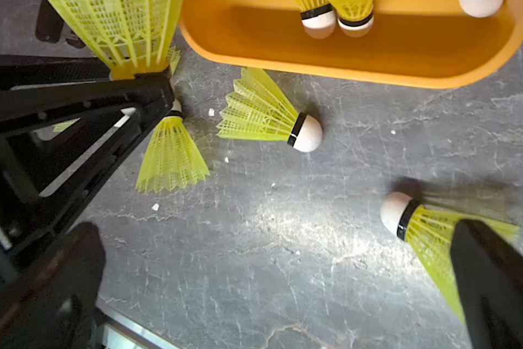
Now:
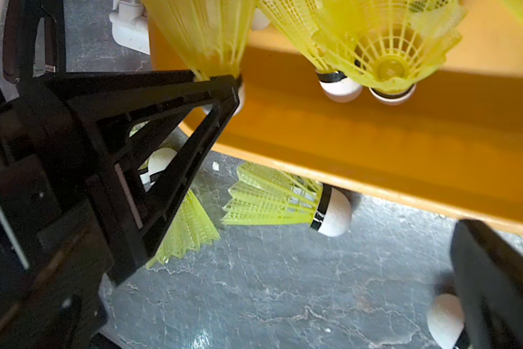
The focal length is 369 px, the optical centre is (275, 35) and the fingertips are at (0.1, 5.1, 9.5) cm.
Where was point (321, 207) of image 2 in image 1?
[296, 128]
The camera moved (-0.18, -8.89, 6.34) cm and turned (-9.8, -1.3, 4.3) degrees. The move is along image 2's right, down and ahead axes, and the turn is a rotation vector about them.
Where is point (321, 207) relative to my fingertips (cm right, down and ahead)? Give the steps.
Match in image 1: (296, 128)
Lens distortion: small
With the camera's turn undone = (296, 128) rotated by (9.8, 1.3, -4.3) degrees = (308, 61)
Parallax in y = 61 − 207 = -146 px
Pixels from centre = 61 − 35 = 26 px
Depth = (focal length × move down − pixels from centre × move ahead) ÷ parallax = (369 × (-8.89) − 26 × 6.34) ÷ (-146) = (-3280.41 − 164.84) ÷ (-146) = -3445.25 ÷ (-146) = 23.6 cm
Right of the camera ≈ 2.9 cm
Down from the camera ≈ 10.3 cm
From the fingertips = (right, down, depth) − fingertips = (2.9, 10.3, 23.6) − (0.1, 5.1, 9.5) = (2.8, 5.2, 14.1) cm
Between the fingers? no
